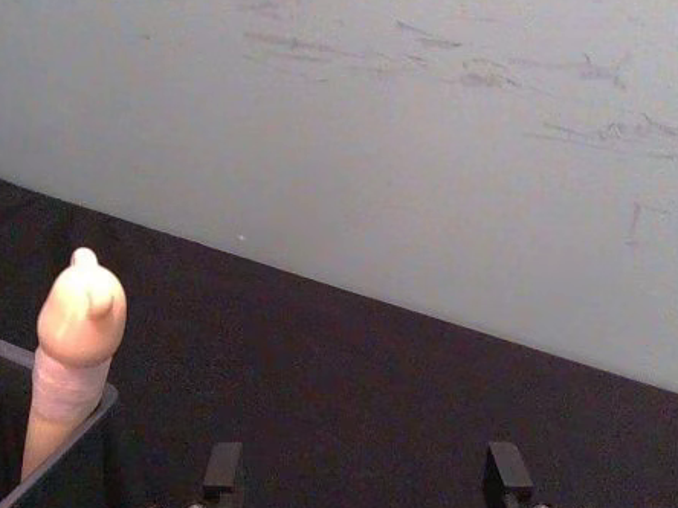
Q1. Which is nearest the camera out of pixel (492, 299) and pixel (585, 459)? Use a full sentence.
A1. Comparing pixel (492, 299) and pixel (585, 459), the smaller distance from the camera belongs to pixel (585, 459).

Q2. Distance of pixel (142, 318) from the lens, in cm? Use a full sentence.
A2. The camera sees pixel (142, 318) at a depth of 37.1 cm.

Q3. Determine the distance from pixel (339, 449) to pixel (400, 93). Answer in cm. Use a full sentence.
A3. The segment joining pixel (339, 449) and pixel (400, 93) has a length of 21.6 cm.

Q4. please estimate depth for pixel (339, 449)
Answer in cm. Use a full sentence.
A4. The depth of pixel (339, 449) is 30.8 cm.

Q5. How far back from the lens is pixel (400, 93), in cm? Use a full sentence.
A5. The camera sees pixel (400, 93) at a depth of 37.7 cm.

Q6. So how far is pixel (585, 459) from pixel (576, 110), in cm? Use a full sentence.
A6. The distance separating pixel (585, 459) and pixel (576, 110) is roughly 19.7 cm.

Q7. Between pixel (492, 299) and pixel (252, 409), what's the distance, in cm? Use a full sentence.
A7. In the real scene, pixel (492, 299) and pixel (252, 409) are separated by 18.7 cm, point to point.

